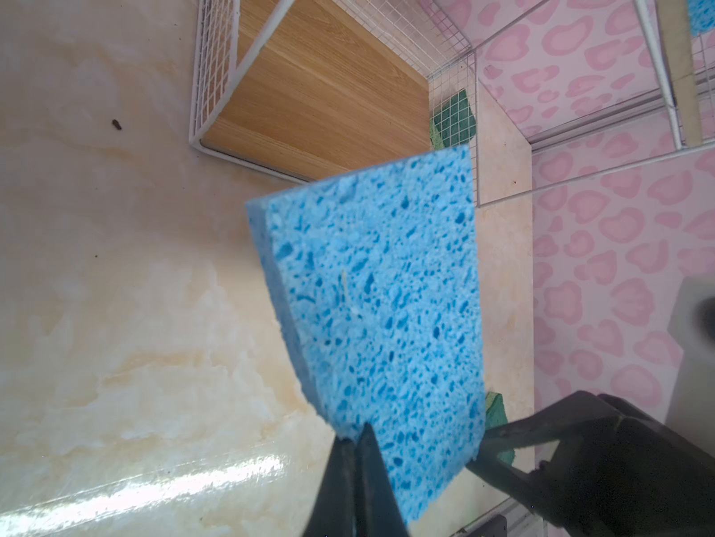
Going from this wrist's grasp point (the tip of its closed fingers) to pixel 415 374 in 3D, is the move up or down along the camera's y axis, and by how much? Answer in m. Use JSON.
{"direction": "up", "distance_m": 0.018}

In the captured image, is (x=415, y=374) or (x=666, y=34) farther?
(x=666, y=34)

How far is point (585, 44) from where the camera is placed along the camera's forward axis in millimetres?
533

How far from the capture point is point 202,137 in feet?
0.714

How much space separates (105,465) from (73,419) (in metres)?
0.032

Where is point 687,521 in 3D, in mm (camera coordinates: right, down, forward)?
(132, 94, 122)

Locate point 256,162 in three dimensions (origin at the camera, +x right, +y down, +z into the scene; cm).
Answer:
(-8.5, -8.3, 25.1)

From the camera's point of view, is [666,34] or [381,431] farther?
[666,34]

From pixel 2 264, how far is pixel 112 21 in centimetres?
16.0

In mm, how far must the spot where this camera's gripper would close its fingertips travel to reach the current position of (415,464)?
27

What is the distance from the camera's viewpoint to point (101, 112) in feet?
0.625

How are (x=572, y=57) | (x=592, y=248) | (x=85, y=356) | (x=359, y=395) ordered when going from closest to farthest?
1. (x=359, y=395)
2. (x=85, y=356)
3. (x=572, y=57)
4. (x=592, y=248)

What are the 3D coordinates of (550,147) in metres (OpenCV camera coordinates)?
(0.477, -0.280, 0.745)

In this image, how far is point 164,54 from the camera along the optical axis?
217 mm

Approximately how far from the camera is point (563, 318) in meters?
0.678

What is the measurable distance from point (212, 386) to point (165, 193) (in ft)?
0.446

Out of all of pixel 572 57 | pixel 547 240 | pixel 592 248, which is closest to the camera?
pixel 572 57

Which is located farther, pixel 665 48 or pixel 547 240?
pixel 547 240

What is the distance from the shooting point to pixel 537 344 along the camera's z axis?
2.309 feet

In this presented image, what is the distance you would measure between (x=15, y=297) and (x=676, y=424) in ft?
1.122

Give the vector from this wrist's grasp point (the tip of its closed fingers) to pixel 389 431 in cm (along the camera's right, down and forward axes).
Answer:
(1.1, -0.2, 0.0)

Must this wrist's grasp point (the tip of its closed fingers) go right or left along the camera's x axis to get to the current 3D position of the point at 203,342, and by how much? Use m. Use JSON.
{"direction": "left", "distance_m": 0.113}

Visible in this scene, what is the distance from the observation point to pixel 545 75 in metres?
0.597

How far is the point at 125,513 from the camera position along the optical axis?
18.6 cm

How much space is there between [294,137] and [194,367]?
7.75 inches

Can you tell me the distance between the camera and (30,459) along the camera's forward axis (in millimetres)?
161

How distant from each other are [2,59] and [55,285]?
4.67 inches
